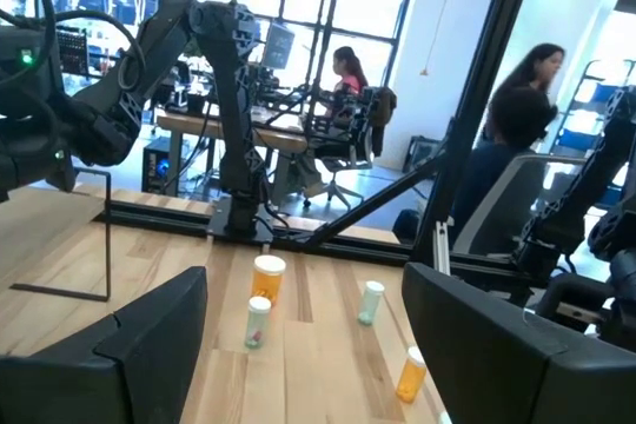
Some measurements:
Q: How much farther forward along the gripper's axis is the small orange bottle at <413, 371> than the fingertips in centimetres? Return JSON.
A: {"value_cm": 24.4}
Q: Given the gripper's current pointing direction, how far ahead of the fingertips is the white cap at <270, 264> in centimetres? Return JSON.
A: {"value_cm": 39.2}
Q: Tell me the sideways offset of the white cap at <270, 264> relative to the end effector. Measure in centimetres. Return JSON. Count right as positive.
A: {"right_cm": -1.1}
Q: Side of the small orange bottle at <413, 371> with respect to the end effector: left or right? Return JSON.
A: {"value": "right"}
